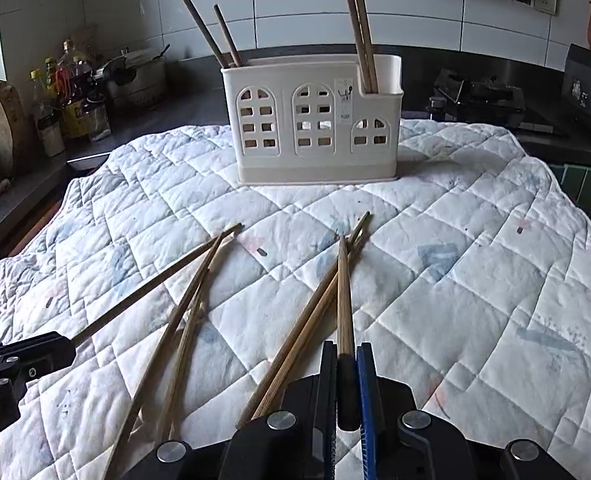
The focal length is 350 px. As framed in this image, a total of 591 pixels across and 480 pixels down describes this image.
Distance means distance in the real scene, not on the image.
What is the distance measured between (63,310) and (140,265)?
91mm

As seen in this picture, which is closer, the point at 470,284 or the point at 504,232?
the point at 470,284

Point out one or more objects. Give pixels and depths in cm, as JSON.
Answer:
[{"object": "white utensil holder", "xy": [314, 121], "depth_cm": 36.7}]

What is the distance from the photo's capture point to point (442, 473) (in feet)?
0.18

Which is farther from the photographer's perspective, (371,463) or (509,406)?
(509,406)

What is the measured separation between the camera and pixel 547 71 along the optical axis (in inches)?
34.92

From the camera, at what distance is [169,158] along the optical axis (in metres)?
0.54

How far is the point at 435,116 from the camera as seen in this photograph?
69.1 cm

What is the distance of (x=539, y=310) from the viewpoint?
0.22 metres

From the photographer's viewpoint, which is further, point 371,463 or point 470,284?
point 470,284

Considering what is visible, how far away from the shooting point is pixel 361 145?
0.38 meters

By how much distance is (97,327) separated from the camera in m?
0.24

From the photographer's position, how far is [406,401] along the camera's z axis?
0.09 metres

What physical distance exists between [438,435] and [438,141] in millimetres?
511

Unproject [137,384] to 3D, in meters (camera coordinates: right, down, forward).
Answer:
(-0.111, 0.095, 0.210)

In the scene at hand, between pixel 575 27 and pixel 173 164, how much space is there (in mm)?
1336

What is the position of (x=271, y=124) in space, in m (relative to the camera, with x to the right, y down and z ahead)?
(-0.028, -0.129, 0.378)

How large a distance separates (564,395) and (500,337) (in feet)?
0.21
